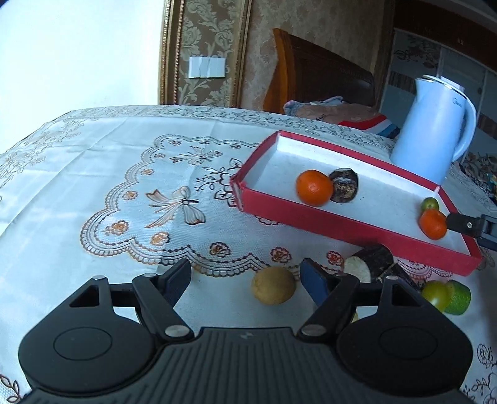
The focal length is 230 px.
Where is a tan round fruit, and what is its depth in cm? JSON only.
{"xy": [273, 285], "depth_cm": 14.9}
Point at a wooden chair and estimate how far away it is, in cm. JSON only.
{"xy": [311, 78], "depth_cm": 122.8}
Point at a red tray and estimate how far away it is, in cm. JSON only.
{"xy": [342, 222], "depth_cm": 20.3}
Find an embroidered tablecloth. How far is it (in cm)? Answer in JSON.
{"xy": [124, 193], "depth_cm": 24.0}
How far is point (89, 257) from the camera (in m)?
0.163
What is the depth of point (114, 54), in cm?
58.9
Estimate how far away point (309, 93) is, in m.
1.256
